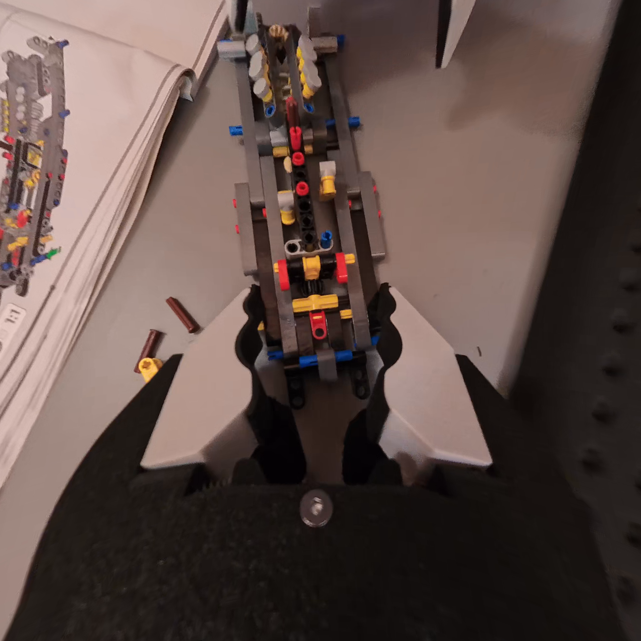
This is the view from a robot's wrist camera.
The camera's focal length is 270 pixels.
<question>What's the distance from my viewpoint to the open white paper instruction booklet at <104, 139>?</question>
<answer>15.6cm</answer>
<question>What is the depth value of the long dark-grey lego chassis at <305, 208>?</question>
<answer>13.1cm</answer>
<question>How do point <63, 319> and point <583, 428> compare, which is closer to the camera?</question>
<answer>point <583, 428></answer>
<question>depth of point <226, 217></question>
<answer>16.0cm</answer>
<question>What's the 3D distance the long dark-grey lego chassis at <305, 208> to point <144, 422>?</question>
<answer>10.8cm</answer>
<question>Now find how far the open white paper instruction booklet at <104, 139> is from point <63, 319>.</question>
<answer>10.6cm</answer>
<question>depth check: point <426, 250> vs point <144, 422>, which is farther</question>
<answer>point <426, 250></answer>
<question>For the log: distance between point <227, 87> and point <471, 269>?</question>
<answer>19.3cm</answer>
